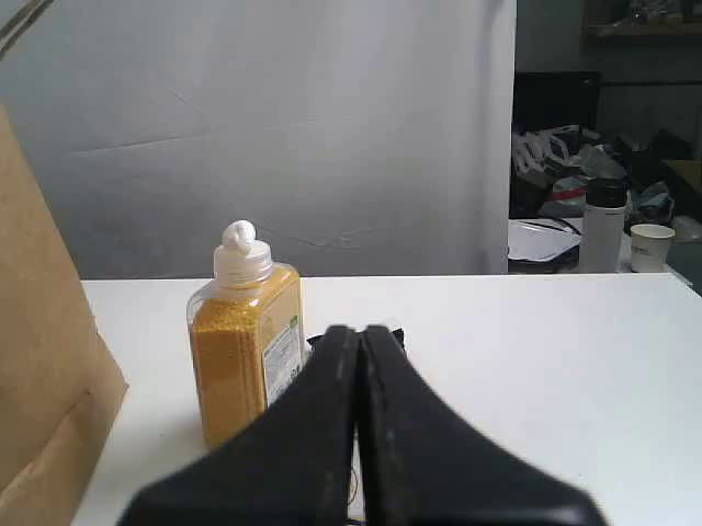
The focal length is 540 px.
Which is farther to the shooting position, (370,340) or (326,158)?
(326,158)

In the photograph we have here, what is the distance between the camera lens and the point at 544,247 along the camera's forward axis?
4.645 feet

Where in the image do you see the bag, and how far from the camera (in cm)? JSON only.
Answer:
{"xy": [45, 362], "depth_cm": 33.8}

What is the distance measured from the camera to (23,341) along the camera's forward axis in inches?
12.41

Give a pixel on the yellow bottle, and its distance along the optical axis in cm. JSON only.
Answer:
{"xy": [246, 339], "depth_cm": 36.8}

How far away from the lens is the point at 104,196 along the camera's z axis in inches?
38.85

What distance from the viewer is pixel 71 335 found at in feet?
1.25

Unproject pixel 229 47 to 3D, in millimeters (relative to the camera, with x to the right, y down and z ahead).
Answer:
(-197, -316, 889)

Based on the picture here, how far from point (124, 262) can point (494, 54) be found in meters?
0.76

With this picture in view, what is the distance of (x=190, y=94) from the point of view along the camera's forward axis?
920mm

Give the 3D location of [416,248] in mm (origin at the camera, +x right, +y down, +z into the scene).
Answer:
(126, 14, 1029)

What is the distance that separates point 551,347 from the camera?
552 millimetres

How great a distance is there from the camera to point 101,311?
0.65m

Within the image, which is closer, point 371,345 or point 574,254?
point 371,345

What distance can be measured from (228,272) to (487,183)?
695mm

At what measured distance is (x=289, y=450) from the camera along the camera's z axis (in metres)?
0.07

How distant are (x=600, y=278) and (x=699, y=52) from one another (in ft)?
11.68

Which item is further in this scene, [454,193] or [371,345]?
[454,193]

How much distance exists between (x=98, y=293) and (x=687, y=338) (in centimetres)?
68.9
